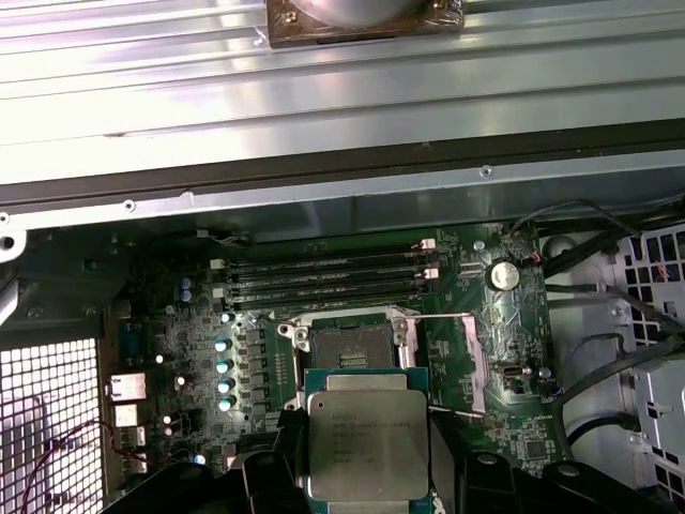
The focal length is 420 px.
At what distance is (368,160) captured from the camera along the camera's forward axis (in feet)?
0.53

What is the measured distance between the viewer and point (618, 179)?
0.690ft

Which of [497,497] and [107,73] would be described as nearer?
[497,497]

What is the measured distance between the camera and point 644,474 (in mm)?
300

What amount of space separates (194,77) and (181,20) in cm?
5.1

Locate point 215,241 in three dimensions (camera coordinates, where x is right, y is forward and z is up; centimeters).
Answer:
(-8.7, 29.1, 1.5)

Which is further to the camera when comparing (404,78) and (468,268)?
(404,78)

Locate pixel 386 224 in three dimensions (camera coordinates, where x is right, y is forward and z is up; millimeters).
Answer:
(30, 288, 26)

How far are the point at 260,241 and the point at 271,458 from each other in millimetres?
220

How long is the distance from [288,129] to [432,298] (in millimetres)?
171

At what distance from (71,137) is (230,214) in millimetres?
199

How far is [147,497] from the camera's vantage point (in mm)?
89

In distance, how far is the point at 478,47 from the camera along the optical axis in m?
0.33

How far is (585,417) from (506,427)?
6.4 centimetres

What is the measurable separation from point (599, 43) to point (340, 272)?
0.27 meters

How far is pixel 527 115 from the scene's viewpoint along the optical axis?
32.6 cm

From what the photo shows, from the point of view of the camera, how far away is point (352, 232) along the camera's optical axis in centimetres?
30.3

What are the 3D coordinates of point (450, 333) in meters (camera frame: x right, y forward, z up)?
(0.077, 0.303, -0.051)

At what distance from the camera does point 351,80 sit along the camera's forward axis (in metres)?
0.33

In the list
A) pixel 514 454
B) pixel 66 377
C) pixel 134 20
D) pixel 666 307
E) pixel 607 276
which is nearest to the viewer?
pixel 66 377

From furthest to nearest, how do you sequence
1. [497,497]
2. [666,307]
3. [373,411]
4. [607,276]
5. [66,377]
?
1. [607,276]
2. [666,307]
3. [66,377]
4. [373,411]
5. [497,497]

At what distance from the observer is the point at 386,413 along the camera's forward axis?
0.492ft

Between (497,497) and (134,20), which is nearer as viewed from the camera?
(497,497)
